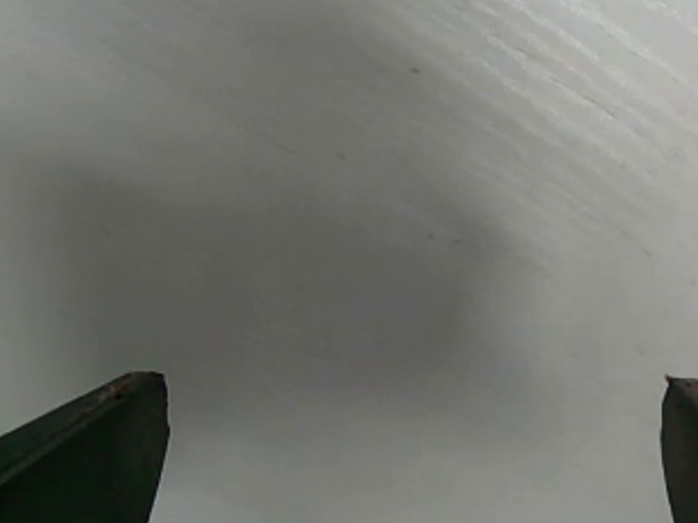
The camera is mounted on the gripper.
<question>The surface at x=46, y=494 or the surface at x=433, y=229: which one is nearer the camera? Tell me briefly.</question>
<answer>The surface at x=46, y=494, I think.</answer>
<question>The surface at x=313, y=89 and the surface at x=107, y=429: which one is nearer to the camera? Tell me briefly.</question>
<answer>Should be the surface at x=107, y=429.</answer>
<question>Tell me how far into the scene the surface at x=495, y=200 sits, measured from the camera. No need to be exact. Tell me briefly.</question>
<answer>Looks like 20 centimetres.</answer>
